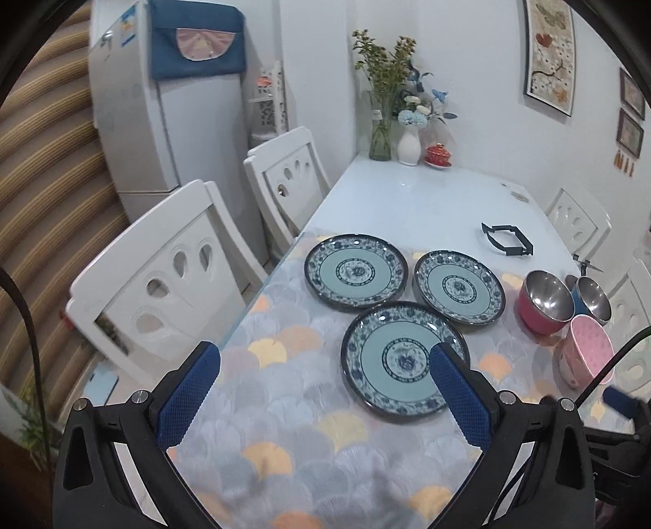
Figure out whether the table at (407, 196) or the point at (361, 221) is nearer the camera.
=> point at (361, 221)
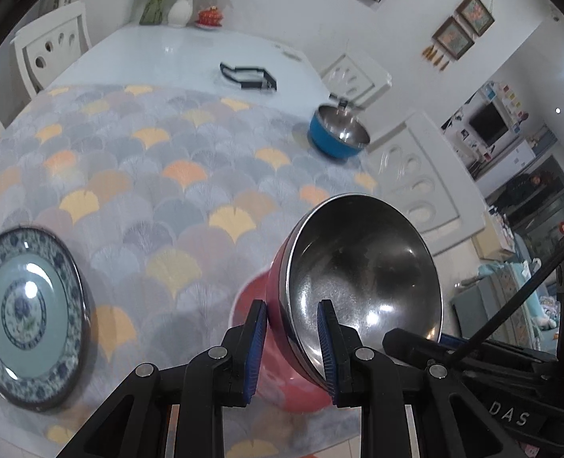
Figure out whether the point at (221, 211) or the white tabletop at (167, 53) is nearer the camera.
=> point at (221, 211)
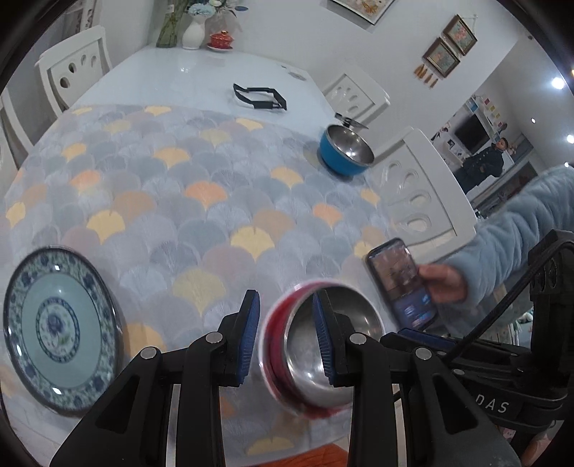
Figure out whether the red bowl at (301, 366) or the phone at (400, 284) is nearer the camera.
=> red bowl
